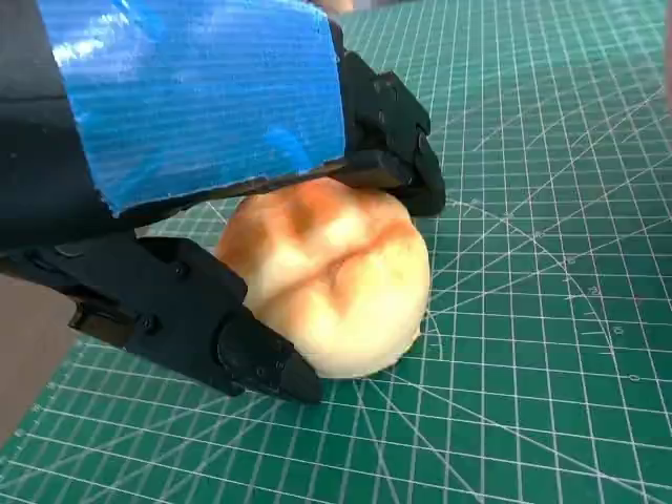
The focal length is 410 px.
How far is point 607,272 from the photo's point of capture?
144 millimetres

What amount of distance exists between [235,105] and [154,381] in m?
0.129

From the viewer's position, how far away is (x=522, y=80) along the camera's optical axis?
0.787 feet

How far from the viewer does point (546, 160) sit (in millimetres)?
190

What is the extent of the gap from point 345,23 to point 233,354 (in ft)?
1.193

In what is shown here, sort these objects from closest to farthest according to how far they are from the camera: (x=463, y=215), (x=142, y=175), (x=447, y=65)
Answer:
1. (x=142, y=175)
2. (x=463, y=215)
3. (x=447, y=65)

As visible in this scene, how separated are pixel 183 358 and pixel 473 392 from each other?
0.089 meters

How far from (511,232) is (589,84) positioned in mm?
121

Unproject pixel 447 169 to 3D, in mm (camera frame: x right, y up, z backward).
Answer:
(56, 42, -202)

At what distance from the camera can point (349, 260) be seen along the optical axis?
121 millimetres

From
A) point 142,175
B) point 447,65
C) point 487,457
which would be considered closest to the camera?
point 142,175

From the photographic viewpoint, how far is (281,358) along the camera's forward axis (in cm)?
10.1

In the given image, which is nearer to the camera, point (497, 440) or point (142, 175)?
point (142, 175)

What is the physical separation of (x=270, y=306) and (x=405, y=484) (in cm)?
6.3

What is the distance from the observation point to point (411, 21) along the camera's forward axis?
338 millimetres

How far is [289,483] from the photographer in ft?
0.402

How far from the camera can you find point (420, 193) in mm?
145

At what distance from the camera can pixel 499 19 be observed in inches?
11.89

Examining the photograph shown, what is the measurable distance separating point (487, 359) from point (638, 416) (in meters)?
0.042

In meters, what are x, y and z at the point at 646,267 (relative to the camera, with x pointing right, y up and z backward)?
(0.109, -0.004, -0.142)

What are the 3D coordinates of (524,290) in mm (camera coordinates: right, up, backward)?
(68, -13, -147)

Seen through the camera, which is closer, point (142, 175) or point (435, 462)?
point (142, 175)

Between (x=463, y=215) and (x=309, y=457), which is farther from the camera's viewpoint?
(x=463, y=215)
